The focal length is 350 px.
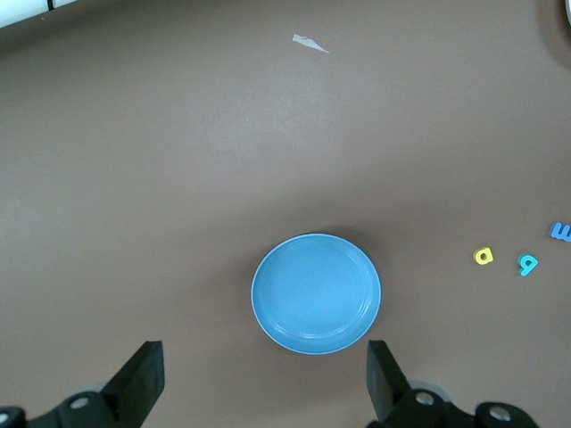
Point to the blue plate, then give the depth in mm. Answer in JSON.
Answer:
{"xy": [317, 295], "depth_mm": 543}

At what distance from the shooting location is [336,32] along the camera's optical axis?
480 mm

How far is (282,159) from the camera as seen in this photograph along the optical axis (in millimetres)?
512

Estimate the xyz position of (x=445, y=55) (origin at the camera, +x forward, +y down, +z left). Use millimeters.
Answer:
(485, -230, -223)

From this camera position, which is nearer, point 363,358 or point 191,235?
point 191,235

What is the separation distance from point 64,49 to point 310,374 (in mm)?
620

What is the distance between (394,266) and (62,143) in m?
0.536

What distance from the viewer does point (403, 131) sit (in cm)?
50.4

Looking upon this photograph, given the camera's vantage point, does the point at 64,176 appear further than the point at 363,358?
No

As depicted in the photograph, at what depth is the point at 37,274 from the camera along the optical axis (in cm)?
54.7

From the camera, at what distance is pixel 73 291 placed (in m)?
0.552

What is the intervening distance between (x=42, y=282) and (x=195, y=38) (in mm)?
448

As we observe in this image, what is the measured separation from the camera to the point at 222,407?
58.9cm

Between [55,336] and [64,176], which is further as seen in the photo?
[55,336]

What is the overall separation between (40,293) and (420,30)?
70.4cm

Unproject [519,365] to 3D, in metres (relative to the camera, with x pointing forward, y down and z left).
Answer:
(0.571, 0.246, -0.386)

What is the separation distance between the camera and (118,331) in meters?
0.564

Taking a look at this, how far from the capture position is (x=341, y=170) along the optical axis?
1.689 ft
